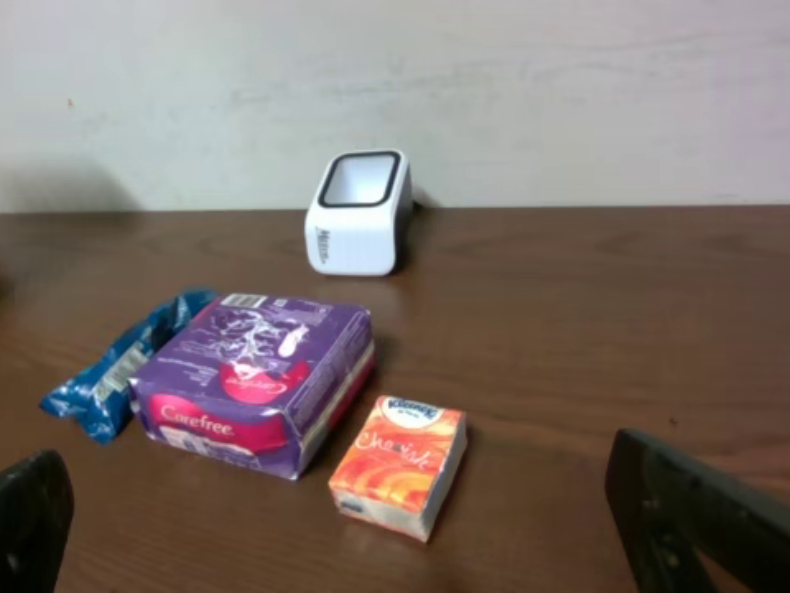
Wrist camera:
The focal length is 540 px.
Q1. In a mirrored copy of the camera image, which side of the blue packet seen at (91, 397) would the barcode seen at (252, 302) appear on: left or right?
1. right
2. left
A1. 2

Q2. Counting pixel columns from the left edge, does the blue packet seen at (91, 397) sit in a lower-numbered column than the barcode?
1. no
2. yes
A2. 2

